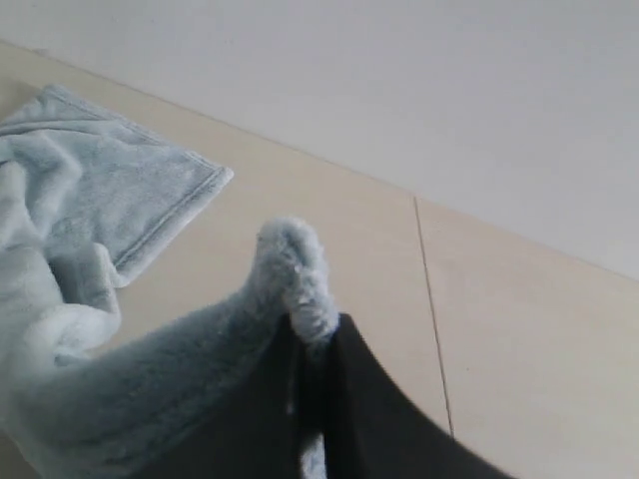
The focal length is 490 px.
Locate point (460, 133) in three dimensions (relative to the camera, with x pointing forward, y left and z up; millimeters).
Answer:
(717, -207, 124)

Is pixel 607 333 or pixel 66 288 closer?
pixel 66 288

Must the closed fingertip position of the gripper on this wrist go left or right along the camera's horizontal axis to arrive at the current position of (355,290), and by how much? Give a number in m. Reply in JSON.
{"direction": "right", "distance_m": 0.048}

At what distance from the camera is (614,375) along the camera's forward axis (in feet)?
2.321

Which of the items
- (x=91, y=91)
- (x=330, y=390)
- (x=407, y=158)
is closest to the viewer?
(x=330, y=390)

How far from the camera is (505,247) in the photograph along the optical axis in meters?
0.820

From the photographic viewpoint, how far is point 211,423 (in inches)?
2.82

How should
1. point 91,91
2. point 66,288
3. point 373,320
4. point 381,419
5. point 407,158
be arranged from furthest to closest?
point 407,158 > point 91,91 > point 373,320 > point 66,288 > point 381,419

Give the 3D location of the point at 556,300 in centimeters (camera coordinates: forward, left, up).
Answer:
(77.5, -37.3, -12.9)

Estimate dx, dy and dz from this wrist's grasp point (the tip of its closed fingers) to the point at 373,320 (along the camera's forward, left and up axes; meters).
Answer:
(0.471, -0.068, -0.091)

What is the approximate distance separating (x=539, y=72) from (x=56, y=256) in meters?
0.608

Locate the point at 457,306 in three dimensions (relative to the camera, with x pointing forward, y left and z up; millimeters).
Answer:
(671, -190, -120)

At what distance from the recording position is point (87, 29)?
653 millimetres

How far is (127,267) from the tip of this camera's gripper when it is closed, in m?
0.427

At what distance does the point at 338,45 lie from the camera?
639mm

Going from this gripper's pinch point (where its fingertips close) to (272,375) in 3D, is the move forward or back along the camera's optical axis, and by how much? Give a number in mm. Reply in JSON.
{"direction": "back", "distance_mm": 34}

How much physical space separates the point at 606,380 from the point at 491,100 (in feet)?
1.382

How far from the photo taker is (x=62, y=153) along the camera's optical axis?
1.870 ft

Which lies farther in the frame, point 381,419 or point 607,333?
point 607,333

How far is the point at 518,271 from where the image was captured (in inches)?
31.04

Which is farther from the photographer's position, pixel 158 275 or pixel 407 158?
pixel 407 158

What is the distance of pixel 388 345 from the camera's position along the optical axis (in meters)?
0.574

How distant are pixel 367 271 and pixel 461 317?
5.57 inches

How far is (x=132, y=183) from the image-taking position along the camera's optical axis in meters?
0.583

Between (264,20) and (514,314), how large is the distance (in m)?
0.530

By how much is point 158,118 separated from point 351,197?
0.298m

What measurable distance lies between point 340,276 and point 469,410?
21.0cm
